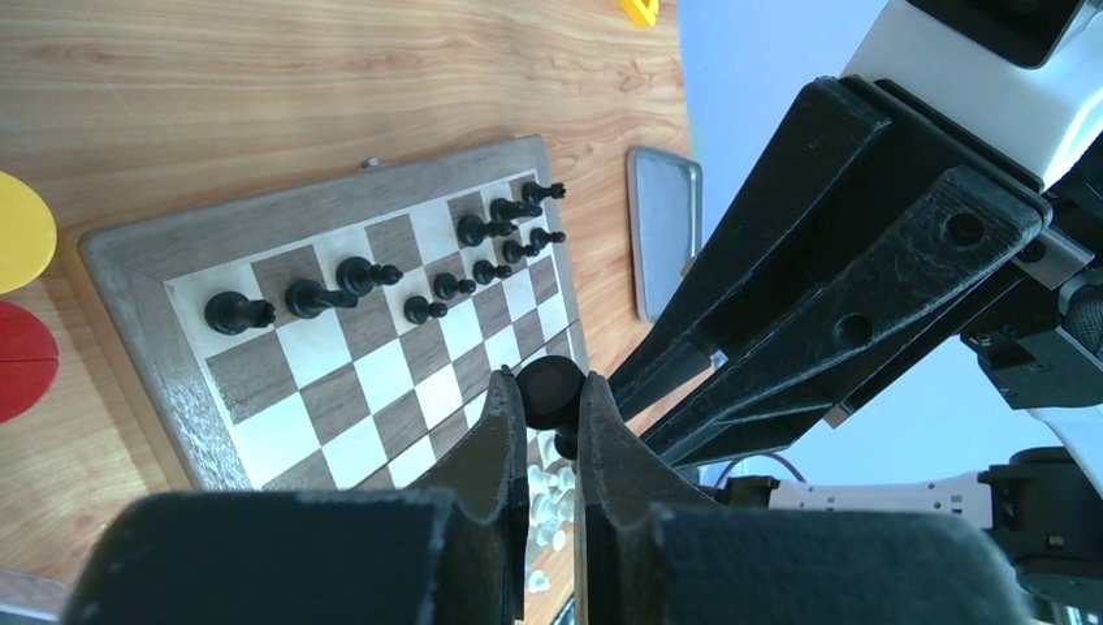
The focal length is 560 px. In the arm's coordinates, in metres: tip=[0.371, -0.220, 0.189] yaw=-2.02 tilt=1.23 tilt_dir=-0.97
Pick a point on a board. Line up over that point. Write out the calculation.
Board: at (327, 402)
Spot straight below the gripper: (258, 369)
Gap right in the image ≈ 0.034 m
Gap up in the image ≈ -0.016 m
Image right, in the arm's axes = (cos(yaw), sin(yaw)) = (cos(-2.02), sin(-2.02)) = (-0.434, -0.901)
Image up, in the arm's axes = (-sin(yaw), cos(yaw)) = (0.901, -0.434)
Move = gap right × image right + gap up × image up = 0.034 × (-0.434, -0.901) + (-0.016) × (0.901, -0.434) = (-0.029, -0.024) m
Goal = tip + move = (0.371, -0.220) + (-0.029, -0.024) = (0.342, -0.244) m
Length of the move = √((-0.029)² + (-0.024)²) = 0.038 m
Lined up to begin with (within 0.02 m)? 0.038 ≥ 0.02, so no
